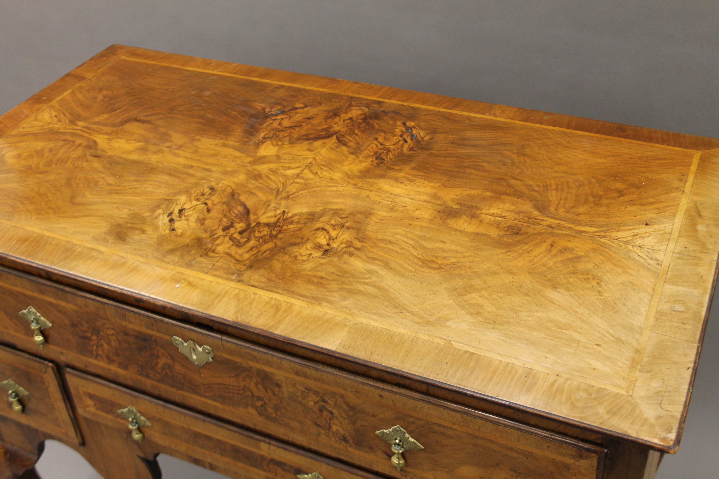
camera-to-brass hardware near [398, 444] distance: 47 inches.
